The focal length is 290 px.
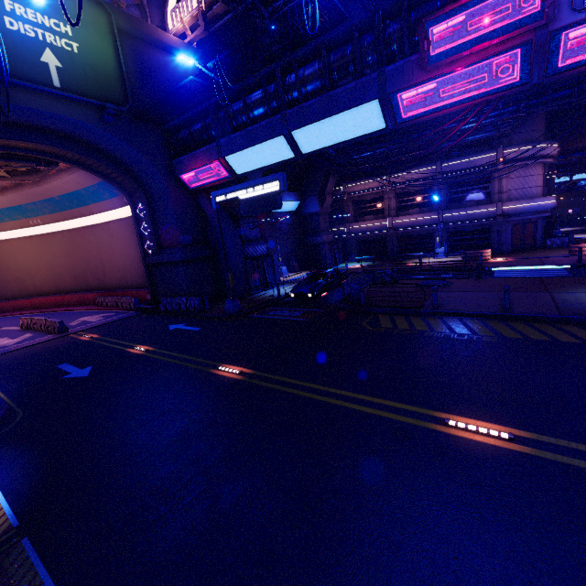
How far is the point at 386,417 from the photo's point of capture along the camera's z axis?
6891 millimetres

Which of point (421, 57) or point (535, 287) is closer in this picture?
point (421, 57)

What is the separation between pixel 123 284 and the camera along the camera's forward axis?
27719 mm

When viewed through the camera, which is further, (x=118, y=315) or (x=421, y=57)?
(x=118, y=315)

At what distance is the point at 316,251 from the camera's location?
33.9 m

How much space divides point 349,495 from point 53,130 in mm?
23039

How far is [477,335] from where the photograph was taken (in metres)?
10.7

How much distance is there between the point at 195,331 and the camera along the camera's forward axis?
15.8 m

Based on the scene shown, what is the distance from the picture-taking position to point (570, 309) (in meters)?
11.5

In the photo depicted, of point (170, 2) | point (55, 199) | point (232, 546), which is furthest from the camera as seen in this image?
point (55, 199)

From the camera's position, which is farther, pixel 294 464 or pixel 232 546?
pixel 294 464

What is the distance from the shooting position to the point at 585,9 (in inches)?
337

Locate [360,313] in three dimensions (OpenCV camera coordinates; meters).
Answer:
(3.51, 1.07, 15.28)

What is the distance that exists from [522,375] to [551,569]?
5.26 meters

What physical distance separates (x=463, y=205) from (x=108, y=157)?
30.5 metres

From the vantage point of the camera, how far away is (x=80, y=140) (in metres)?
18.2

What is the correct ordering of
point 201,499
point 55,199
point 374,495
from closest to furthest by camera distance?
1. point 374,495
2. point 201,499
3. point 55,199

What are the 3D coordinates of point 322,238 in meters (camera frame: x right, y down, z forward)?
(3.42, -6.26, 33.66)

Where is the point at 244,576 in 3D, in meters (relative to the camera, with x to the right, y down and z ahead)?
(-0.67, 3.87, 4.00)

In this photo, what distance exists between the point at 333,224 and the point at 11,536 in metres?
35.8

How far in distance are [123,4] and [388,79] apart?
2056 cm

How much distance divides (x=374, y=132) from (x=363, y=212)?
22.0 meters

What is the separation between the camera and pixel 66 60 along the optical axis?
15117mm
